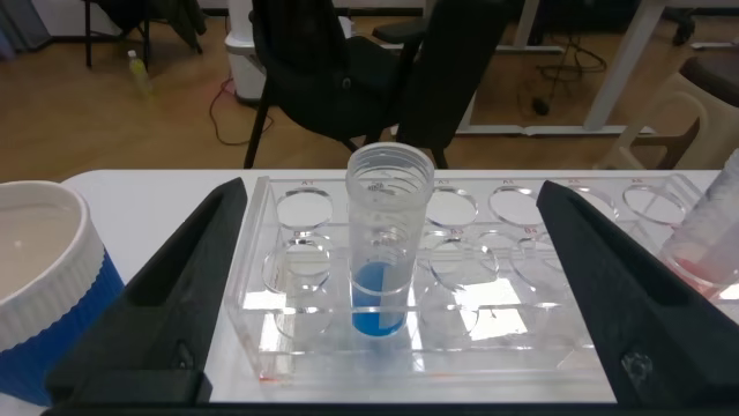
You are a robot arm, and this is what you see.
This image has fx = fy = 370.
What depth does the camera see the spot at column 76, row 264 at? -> 14.3 cm.
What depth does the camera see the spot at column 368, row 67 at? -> 93.8 cm.
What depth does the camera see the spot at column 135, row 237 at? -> 25.9 cm.
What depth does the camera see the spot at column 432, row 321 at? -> 21.0 cm.
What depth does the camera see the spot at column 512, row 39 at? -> 244.0 cm.
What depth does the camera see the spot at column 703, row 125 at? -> 104.5 cm.
